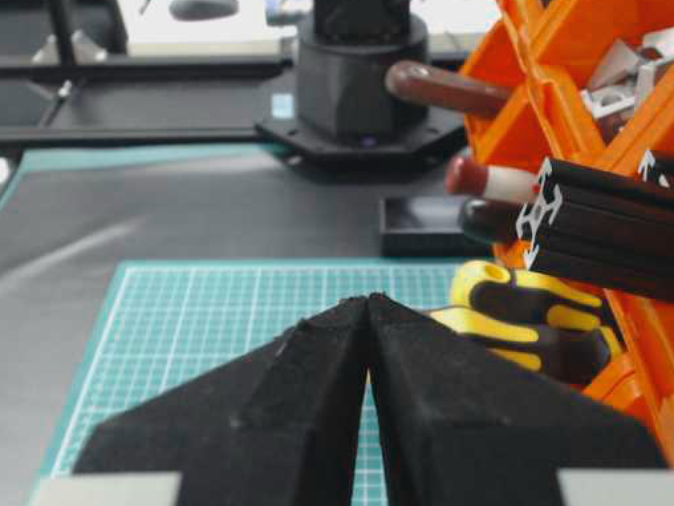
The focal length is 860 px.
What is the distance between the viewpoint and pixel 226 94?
0.822 meters

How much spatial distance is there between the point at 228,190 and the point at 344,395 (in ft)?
1.923

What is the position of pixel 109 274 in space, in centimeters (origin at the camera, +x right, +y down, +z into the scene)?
(-15.7, 1.5, 59.7)

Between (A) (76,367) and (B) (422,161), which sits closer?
(A) (76,367)

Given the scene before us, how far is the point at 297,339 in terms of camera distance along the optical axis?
11.7 cm

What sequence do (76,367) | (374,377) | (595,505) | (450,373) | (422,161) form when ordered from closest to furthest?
(595,505), (450,373), (374,377), (76,367), (422,161)

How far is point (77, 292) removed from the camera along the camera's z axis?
582 millimetres

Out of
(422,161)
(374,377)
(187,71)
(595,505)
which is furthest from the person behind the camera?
(187,71)

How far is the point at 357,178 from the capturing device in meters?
0.673

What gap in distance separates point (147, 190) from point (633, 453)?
0.630m

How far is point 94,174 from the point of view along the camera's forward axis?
70.7cm

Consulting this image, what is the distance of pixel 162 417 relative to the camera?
0.282ft

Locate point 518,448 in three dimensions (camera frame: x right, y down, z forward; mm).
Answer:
(18, 19, 82)

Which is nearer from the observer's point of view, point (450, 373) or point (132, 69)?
point (450, 373)

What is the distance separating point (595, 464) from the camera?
0.262 feet

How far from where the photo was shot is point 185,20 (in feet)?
3.217

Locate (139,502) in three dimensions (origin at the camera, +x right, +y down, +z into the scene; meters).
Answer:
(-0.017, 0.021, 0.072)

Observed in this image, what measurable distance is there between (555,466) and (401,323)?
2.01 inches

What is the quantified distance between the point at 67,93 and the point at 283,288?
403 mm

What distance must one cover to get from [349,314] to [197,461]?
0.060 m

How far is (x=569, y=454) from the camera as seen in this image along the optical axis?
0.081 metres

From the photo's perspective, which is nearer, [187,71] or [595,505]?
[595,505]

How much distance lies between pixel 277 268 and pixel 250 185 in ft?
0.378
